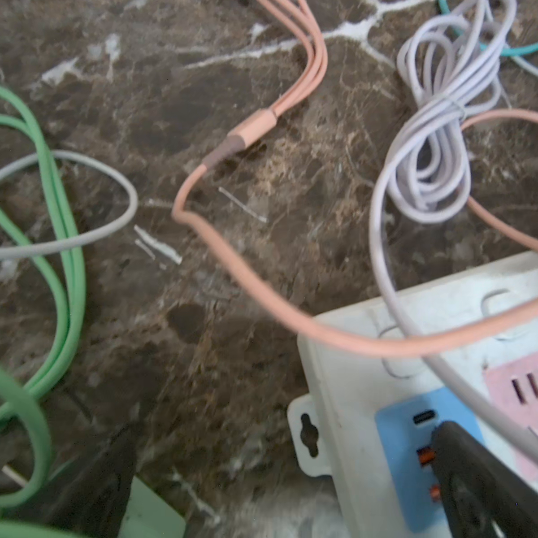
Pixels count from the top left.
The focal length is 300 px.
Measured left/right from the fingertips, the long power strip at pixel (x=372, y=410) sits 1.1 in to the right.
